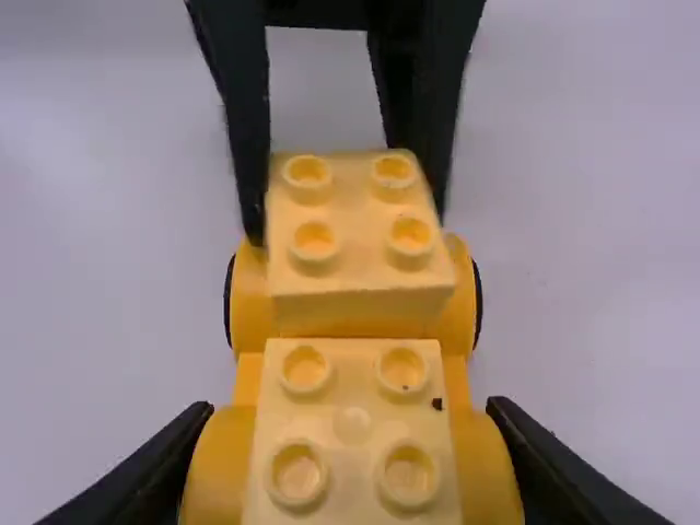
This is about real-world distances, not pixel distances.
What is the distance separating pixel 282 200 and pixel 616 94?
202 millimetres

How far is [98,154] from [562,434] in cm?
19.3

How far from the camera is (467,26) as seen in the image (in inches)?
3.35

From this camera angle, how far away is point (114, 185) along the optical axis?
0.164m

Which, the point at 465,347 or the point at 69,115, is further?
the point at 69,115

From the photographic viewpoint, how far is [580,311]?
0.132 metres

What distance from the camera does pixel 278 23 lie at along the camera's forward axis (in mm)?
130

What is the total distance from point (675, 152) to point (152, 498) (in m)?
0.220

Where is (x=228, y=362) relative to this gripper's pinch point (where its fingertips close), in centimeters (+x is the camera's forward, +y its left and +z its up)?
(2.5, 3.5, 0.8)

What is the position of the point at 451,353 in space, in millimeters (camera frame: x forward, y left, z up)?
(98, -23, -20)

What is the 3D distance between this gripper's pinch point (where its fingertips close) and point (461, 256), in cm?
4.6

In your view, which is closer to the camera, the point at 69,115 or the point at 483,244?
the point at 483,244

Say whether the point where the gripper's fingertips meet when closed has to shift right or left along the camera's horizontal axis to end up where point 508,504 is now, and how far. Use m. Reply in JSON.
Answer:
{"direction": "right", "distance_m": 0.024}

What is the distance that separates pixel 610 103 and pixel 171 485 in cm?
23.3

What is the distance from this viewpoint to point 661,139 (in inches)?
7.32

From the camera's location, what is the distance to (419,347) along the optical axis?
0.076m

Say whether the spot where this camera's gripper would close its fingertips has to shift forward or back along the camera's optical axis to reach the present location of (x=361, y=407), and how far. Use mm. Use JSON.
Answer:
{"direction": "back", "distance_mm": 25}

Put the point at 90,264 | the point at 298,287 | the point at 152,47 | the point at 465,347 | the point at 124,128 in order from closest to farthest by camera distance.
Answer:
1. the point at 298,287
2. the point at 465,347
3. the point at 90,264
4. the point at 124,128
5. the point at 152,47

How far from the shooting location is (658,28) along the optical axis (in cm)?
25.3

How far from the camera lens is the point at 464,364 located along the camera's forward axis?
0.097m

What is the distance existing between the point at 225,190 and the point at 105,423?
8.8cm

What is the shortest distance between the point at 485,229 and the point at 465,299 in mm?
61

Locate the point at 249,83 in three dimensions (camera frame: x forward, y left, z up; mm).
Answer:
(79, 19, 34)

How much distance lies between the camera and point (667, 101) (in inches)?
8.06

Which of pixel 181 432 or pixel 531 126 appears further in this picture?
pixel 531 126

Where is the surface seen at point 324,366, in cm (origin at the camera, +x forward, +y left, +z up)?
(7.4, 0.5, -1.7)

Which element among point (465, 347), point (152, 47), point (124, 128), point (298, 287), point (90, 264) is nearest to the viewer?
point (298, 287)
